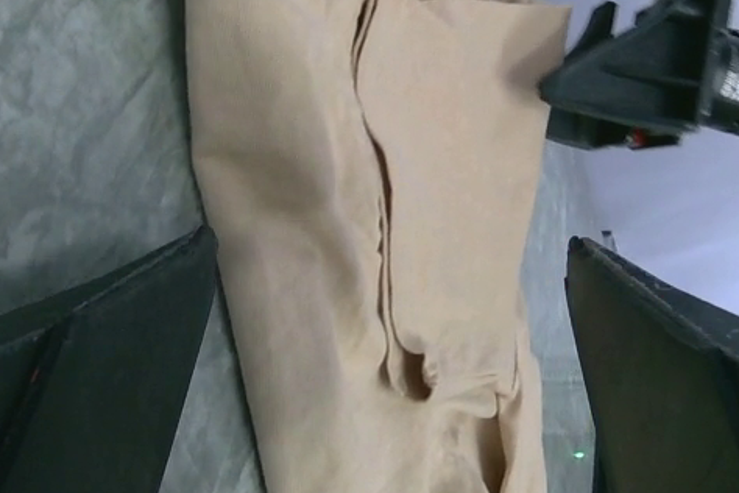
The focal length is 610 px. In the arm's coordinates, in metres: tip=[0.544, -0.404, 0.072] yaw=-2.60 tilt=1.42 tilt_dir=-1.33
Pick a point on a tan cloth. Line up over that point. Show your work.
Tan cloth: at (364, 72)
Going straight down, the gripper lands at: (258, 260)
Offset right in the picture ≈ 0.049 m
Offset up in the picture ≈ 0.083 m
Picture right, in the arm's axes = (cos(yaw), sin(yaw)) = (cos(-2.60), sin(-2.60)) = (-0.857, -0.516)
Picture up, in the arm's axes = (-sin(yaw), cos(yaw)) = (0.516, -0.857)
Move = offset right × picture right + offset up × picture up = 0.049 × (-0.857, -0.516) + 0.083 × (0.516, -0.857) = (0.001, -0.096) m
Target = tip + move = (0.544, -0.404) + (0.001, -0.096) = (0.545, -0.500) m
Distance to move = √(0.001² + (-0.096)²) = 0.096 m
Lined up before the move (within 0.02 m)? 0.096 ≥ 0.02, so no
